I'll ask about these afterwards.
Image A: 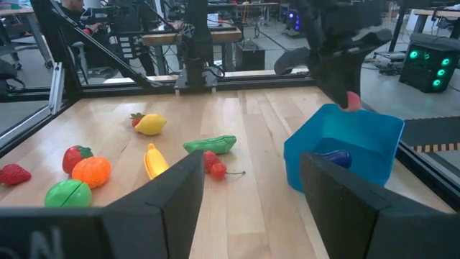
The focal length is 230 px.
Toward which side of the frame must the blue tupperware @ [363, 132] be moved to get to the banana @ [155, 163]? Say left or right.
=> left
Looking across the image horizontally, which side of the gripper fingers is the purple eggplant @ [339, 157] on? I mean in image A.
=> right
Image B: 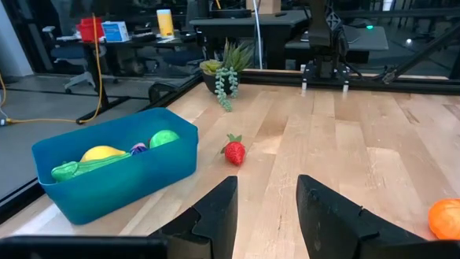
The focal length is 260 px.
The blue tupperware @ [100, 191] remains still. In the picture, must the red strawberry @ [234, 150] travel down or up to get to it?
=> down
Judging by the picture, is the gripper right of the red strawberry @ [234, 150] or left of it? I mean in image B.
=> right
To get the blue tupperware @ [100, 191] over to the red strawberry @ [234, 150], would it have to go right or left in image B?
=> right
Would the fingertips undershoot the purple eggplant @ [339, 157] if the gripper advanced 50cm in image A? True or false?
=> false
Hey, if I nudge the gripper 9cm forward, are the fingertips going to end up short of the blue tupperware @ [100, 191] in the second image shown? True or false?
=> true
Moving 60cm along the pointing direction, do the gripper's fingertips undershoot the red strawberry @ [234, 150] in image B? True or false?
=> false
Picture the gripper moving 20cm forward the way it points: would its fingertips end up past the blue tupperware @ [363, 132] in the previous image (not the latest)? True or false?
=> false
